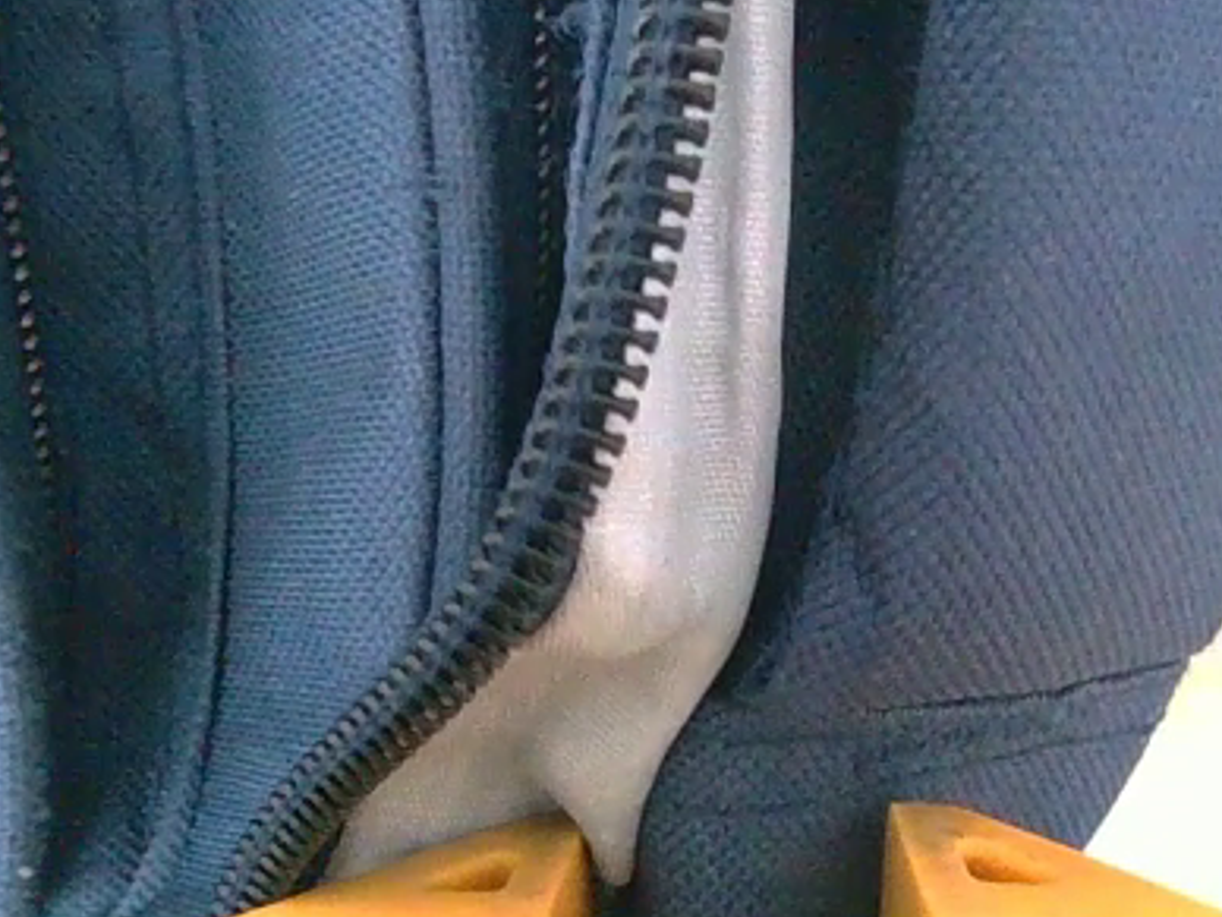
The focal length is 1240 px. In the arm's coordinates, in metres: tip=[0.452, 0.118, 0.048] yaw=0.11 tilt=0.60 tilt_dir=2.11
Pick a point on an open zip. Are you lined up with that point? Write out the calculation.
Open zip: at (631, 275)
Where the gripper would land if it went straight down: (741, 868)
Offset right in the picture ≈ 0.000 m
Offset up in the picture ≈ 0.040 m
Picture right, in the arm's axes = (cos(yaw), sin(yaw)) = (cos(0.11), sin(0.11)) = (0.994, 0.110)
Picture up, in the arm's axes = (-sin(yaw), cos(yaw)) = (-0.110, 0.994)
Move = offset right × picture right + offset up × picture up = 0.000 × (0.994, 0.110) + 0.040 × (-0.110, 0.994) = (-0.004, 0.040) m
New position = tip + move = (0.452, 0.118) + (-0.004, 0.040) = (0.448, 0.158) m
Length of the move = √((-0.004)² + 0.040²) = 0.040 m
Lined up (within 0.02 m)? 0.040 ≥ 0.02, so no
